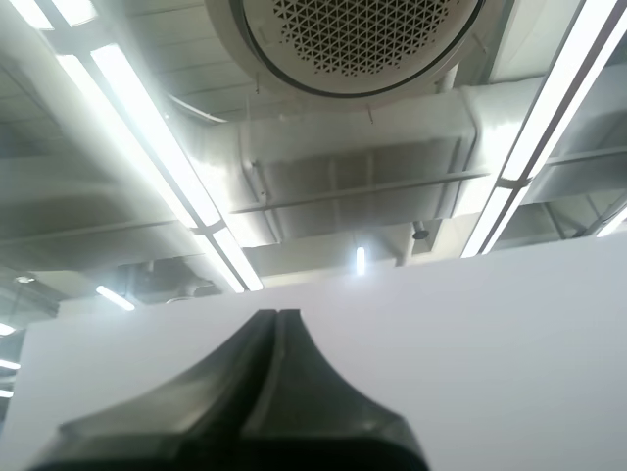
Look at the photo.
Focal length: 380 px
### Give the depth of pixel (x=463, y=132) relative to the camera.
2.01 metres.

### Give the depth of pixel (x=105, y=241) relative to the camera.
2.50 metres.

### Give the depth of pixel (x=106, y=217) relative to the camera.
2.29 metres.

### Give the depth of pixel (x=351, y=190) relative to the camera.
2.35 metres.

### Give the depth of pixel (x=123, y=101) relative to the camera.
1.38 metres.

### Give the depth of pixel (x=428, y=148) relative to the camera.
2.11 metres.

